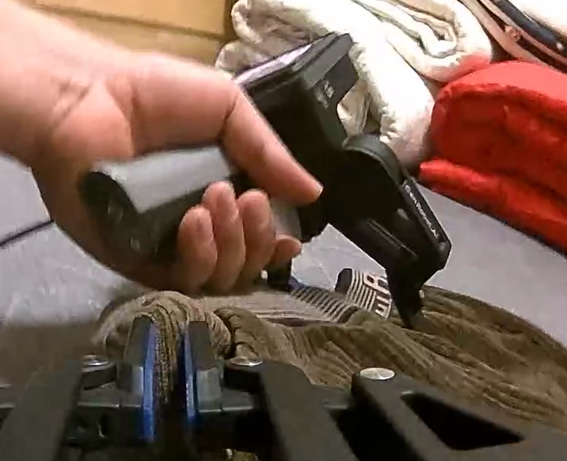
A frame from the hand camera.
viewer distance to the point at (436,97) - 1.032 metres
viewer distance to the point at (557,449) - 0.070 metres
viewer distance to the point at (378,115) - 1.054 metres
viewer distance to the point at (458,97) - 0.983 metres
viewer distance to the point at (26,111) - 0.235 metres
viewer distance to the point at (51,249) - 0.474 metres
